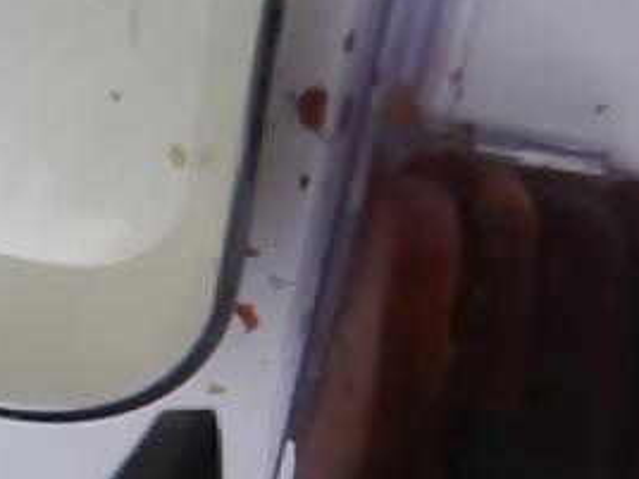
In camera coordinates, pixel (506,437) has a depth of eleven centimetres.
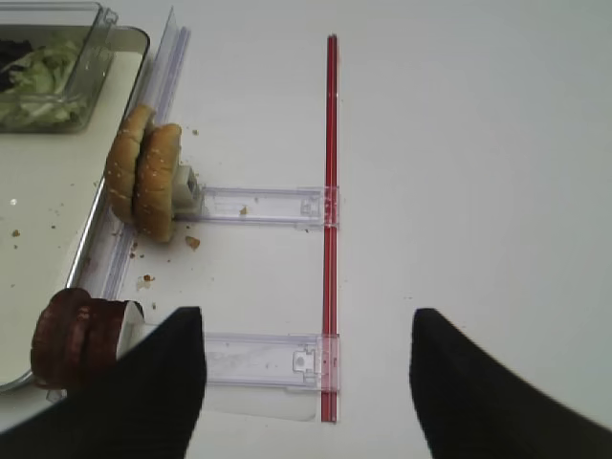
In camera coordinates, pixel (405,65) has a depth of fifty centimetres.
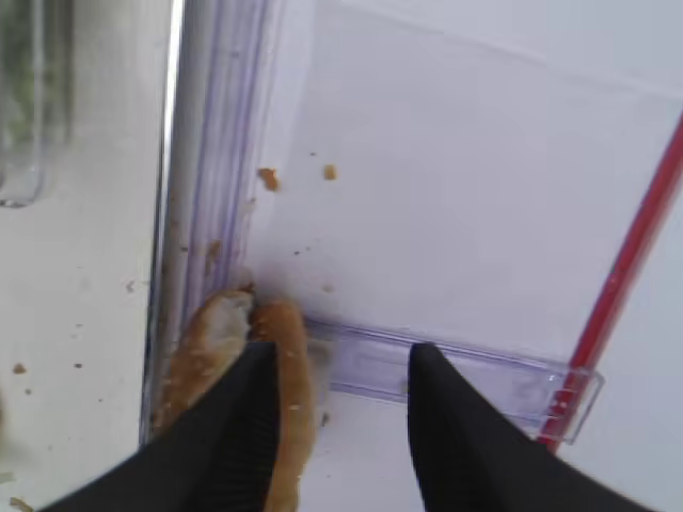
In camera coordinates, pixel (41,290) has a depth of twenty-three centimetres.
